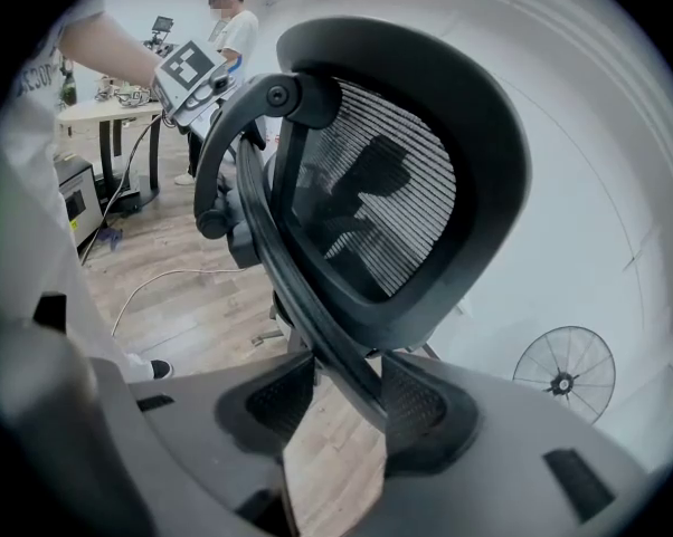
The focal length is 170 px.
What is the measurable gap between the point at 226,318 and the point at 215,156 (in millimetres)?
930

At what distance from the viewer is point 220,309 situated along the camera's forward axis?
875mm

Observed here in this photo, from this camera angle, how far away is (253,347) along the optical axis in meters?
0.854

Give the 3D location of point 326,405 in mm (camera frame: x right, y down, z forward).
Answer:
(-67, 839, 861)

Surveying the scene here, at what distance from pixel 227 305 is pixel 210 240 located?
21.38 inches

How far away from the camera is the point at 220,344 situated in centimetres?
76.8

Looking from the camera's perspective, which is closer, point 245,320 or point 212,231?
point 212,231

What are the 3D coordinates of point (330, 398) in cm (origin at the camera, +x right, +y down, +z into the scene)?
(-4.7, 81.4, 90.6)

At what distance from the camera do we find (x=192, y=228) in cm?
105.6

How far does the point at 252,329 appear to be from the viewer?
0.913 metres

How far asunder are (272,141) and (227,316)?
1982 millimetres

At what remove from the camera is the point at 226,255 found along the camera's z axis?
1.106m

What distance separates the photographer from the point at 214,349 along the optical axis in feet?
2.404

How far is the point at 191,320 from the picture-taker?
74.6 centimetres

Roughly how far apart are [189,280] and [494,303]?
221.6cm

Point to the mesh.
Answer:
(377,205)
